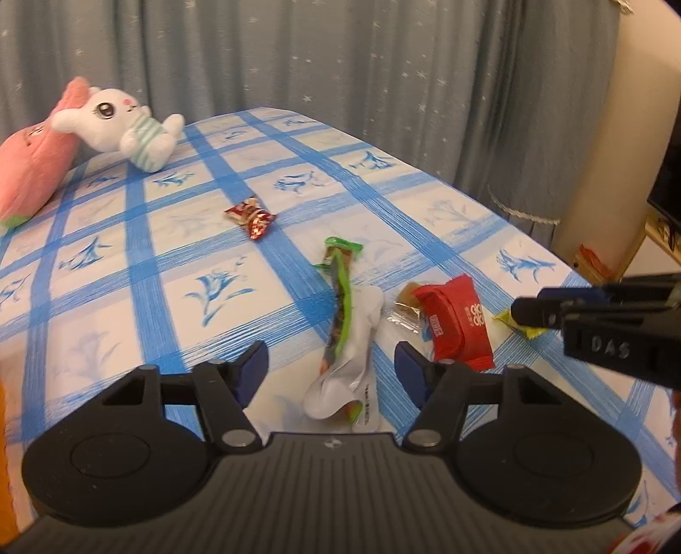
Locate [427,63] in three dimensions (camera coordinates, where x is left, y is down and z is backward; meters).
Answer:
(-0.304, -0.654, -0.824)

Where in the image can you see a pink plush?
(34,171)

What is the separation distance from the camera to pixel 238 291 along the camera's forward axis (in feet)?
0.75

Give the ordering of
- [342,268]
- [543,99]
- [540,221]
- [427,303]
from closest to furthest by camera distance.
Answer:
[427,303] → [342,268] → [543,99] → [540,221]

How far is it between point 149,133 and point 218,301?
0.29 meters

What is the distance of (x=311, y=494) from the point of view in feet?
0.15

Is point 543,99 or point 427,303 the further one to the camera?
point 543,99

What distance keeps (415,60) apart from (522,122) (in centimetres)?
45.0

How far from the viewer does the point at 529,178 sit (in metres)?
0.98

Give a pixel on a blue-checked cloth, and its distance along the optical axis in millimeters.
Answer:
(149, 264), 245 millimeters

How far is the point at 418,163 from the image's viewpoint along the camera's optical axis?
1.06m

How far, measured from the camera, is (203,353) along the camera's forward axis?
18.7 centimetres

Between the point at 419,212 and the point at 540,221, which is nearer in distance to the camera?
the point at 419,212

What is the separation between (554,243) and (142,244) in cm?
154.7

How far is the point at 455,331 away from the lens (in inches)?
6.86

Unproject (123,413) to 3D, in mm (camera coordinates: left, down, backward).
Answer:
(51, 35, -60)

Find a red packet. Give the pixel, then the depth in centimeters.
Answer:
[458,324], 17.5 centimeters

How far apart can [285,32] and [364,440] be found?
2.638ft

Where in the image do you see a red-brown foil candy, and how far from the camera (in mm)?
[251,217], 279 mm

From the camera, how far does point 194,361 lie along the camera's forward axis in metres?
0.18

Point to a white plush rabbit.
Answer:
(128, 124)

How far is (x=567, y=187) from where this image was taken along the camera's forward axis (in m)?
0.96
